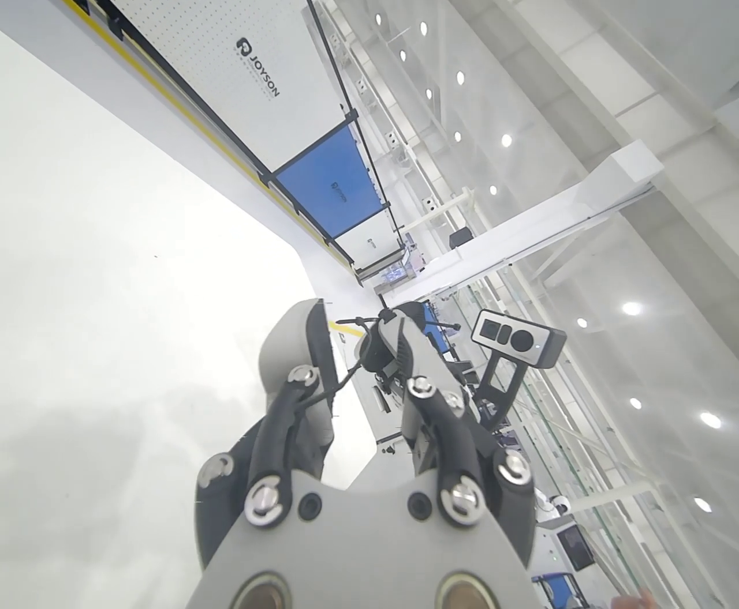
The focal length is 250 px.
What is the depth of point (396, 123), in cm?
463.5
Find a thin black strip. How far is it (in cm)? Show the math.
Pixel: (350, 119)
Edges: (277, 175), (356, 112)
Size in pixels = √((356 − 277)² + (175 − 112)²) = 101 px
Actual size ≈ 69.3 cm
Depth = focal length × actual size / size in pixels = 250 × 69.3 / 101 = 171.5 cm
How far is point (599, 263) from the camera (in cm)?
321.9
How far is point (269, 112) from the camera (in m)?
1.543
